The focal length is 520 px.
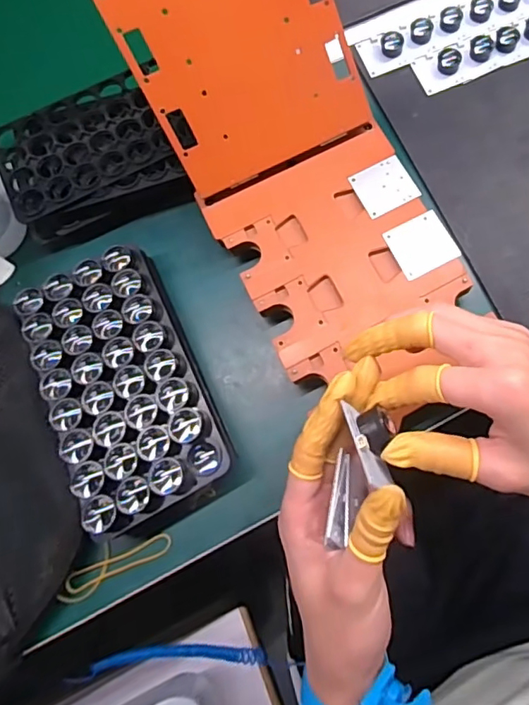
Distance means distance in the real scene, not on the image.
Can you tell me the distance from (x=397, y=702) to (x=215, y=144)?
1.228 feet

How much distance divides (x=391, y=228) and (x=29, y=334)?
28.5 centimetres

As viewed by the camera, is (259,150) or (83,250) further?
(83,250)

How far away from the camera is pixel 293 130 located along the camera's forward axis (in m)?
0.40

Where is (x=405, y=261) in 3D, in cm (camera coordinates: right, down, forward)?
(11.3, -7.5, 39.0)

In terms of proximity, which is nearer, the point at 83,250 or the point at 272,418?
the point at 272,418

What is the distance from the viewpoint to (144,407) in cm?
39.1

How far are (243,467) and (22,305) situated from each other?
20.6 centimetres

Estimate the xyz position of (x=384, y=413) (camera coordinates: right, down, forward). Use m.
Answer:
(0.065, 0.029, 0.279)

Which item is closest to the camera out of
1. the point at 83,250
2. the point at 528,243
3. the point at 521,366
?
the point at 521,366

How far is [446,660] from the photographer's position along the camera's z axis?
531mm

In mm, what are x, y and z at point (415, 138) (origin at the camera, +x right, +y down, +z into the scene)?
(140, -201, 436)

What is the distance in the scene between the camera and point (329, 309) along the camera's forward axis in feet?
1.30

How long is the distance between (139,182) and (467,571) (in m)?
0.49

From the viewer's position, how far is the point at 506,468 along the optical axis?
0.26 metres

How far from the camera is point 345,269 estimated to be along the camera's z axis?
398 millimetres

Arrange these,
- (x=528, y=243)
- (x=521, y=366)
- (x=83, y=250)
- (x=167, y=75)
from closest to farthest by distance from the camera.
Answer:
(x=521, y=366)
(x=167, y=75)
(x=528, y=243)
(x=83, y=250)

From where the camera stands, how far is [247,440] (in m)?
0.43

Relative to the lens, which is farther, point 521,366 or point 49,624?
point 49,624

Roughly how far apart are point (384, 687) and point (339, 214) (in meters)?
0.31

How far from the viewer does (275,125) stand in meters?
0.39

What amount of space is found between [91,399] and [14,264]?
0.16 metres

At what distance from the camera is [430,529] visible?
1.868ft
